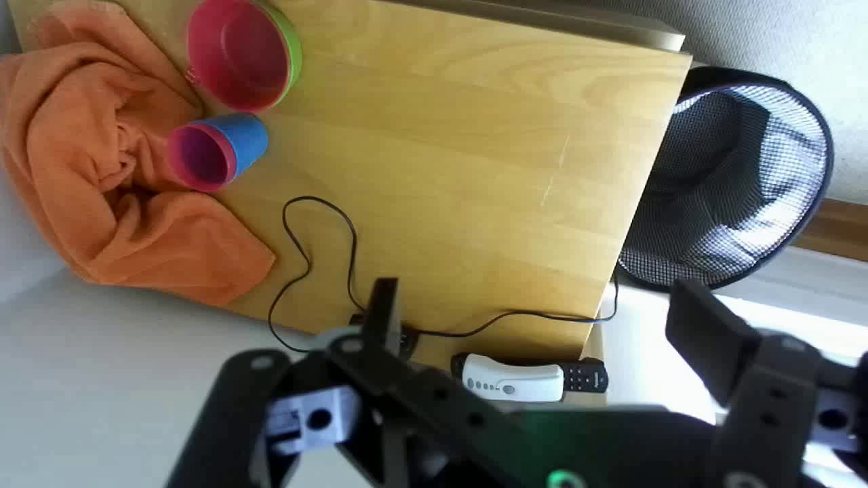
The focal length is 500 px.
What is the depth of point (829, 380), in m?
0.111
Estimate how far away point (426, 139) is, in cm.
58.1
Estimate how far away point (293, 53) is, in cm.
53.1
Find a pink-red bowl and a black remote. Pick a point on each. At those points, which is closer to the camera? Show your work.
Pink-red bowl: at (237, 54), depth ≈ 57.9 cm
Black remote: at (586, 375), depth ≈ 65.1 cm
Comparison: 57.9 < 65.1
Answer: pink-red bowl
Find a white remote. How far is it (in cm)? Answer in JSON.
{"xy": [512, 379], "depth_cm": 64.1}
